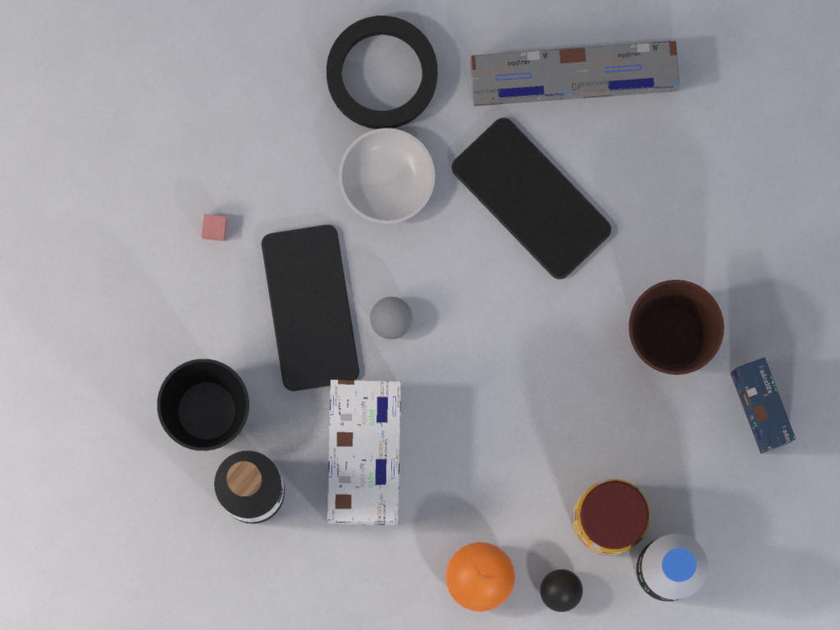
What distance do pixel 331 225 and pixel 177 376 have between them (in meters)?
0.211

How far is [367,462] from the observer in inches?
136.93

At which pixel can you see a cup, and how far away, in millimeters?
[203, 404], 3554 millimeters

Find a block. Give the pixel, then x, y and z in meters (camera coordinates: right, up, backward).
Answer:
(214, 227), at (-0.192, 0.082, -3.553)

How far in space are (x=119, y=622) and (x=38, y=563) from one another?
0.093 m

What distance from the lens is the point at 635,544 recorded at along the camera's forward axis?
3.461 m

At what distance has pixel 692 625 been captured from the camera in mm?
3543

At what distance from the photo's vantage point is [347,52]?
3.582 metres

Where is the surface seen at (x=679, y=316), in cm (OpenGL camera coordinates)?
(24.3, -0.1, -356.6)

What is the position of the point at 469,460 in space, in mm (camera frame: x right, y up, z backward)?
(46, -136, -3555)

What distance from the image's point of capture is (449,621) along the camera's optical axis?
354.1 cm

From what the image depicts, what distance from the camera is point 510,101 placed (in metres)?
3.573

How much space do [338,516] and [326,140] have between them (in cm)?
36.5

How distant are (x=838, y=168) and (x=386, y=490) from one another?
1.741 ft

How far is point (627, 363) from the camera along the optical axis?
356.6 cm

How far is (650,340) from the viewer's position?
3.564 metres
